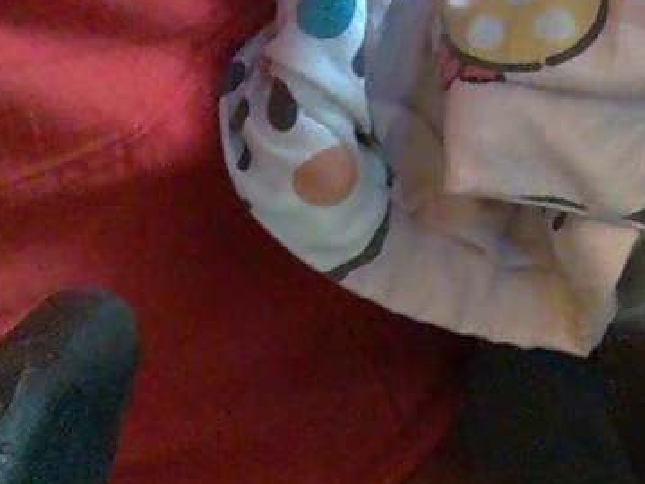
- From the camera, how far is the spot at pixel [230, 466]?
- 42.8 centimeters
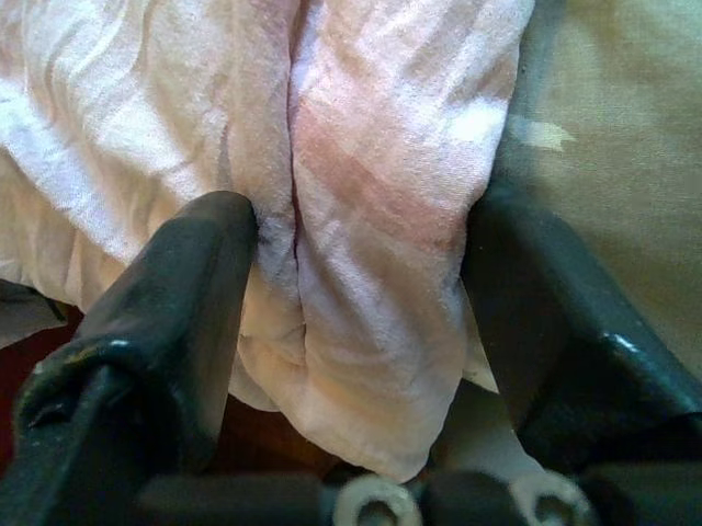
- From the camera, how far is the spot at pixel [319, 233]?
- 9.2 centimeters
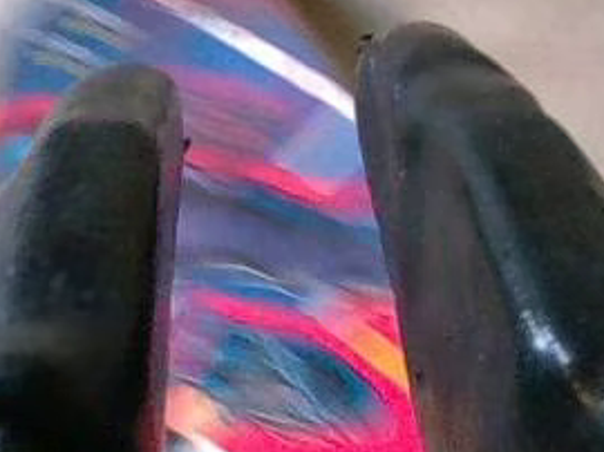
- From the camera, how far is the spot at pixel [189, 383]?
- 18.3 centimeters
